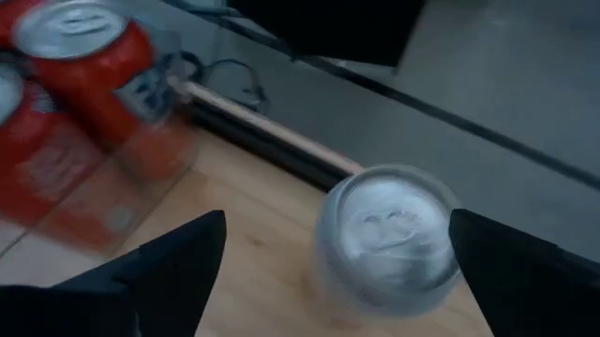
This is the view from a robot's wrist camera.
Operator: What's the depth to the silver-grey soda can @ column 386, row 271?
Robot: It's about 11.0 cm away.
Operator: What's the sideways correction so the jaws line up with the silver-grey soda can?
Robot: Should be 2.0 cm to the right.
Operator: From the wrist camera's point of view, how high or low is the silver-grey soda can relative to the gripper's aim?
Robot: Approximately 1.8 cm down.
